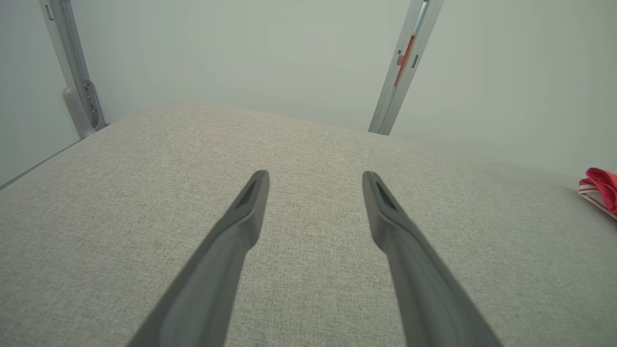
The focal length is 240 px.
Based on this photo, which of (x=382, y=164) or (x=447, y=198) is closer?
(x=447, y=198)

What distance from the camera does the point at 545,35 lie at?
0.608m

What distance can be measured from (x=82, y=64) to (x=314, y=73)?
0.790 m

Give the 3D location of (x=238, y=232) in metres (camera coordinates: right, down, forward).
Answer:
(-0.022, 0.021, 0.074)

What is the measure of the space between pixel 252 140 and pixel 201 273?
12.43 inches

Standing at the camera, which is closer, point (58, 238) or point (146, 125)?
point (58, 238)

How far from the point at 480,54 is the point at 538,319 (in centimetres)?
70.0

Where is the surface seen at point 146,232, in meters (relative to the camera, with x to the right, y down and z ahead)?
(-0.148, 0.061, 0.209)

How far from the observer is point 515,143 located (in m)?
0.775

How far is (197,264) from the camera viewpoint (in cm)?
6.3

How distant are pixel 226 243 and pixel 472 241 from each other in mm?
288

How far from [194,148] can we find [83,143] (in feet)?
0.541

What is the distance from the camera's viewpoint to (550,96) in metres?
0.689

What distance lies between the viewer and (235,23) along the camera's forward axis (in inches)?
26.29

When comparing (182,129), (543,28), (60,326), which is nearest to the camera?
(60,326)

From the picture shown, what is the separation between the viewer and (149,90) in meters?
0.801

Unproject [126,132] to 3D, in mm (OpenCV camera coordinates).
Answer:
(-272, -48, 343)

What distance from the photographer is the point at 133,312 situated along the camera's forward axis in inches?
6.33

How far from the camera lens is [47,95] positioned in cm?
62.9

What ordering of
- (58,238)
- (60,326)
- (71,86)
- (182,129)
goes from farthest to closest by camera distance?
(71,86) → (182,129) → (58,238) → (60,326)

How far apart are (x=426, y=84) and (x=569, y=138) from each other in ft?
1.794

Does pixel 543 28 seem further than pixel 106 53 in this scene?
No

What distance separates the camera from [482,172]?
40.9cm
